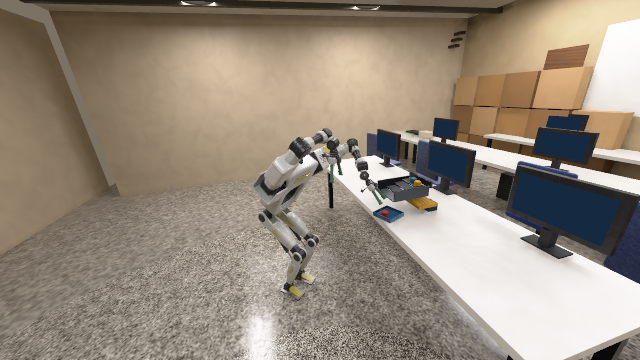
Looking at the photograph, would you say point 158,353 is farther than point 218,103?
No

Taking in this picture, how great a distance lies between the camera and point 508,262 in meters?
1.38

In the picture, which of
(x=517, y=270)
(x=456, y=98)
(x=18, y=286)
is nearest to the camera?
(x=517, y=270)

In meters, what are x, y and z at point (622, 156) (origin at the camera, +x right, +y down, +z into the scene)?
(4.005, -0.311, 3.086)

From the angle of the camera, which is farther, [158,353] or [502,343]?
[158,353]

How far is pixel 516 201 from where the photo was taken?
1.59m

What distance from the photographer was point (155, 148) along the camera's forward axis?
4.62m

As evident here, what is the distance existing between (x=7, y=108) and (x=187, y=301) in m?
4.13

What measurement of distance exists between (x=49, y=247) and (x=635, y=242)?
5858mm

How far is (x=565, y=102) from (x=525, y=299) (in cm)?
439.3

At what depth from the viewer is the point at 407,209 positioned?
2.05 metres

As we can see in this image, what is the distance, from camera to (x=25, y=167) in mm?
3515

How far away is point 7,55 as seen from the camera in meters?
3.49

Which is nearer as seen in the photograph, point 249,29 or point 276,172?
point 276,172

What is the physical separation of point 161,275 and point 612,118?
621.9 cm

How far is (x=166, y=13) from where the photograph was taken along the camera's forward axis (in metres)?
4.00

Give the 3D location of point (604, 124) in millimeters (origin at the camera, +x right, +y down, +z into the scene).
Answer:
(4144, -808, 3395)

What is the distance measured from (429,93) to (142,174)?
263.79 inches

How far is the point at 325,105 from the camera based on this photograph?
17.081 feet

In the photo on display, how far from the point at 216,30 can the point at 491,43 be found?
5.60 meters

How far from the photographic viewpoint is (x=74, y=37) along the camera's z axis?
3.80 metres

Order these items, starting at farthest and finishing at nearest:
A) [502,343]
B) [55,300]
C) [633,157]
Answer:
[633,157], [55,300], [502,343]

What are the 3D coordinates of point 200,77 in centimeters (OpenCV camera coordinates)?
(-226.9, -194.6, 442.5)
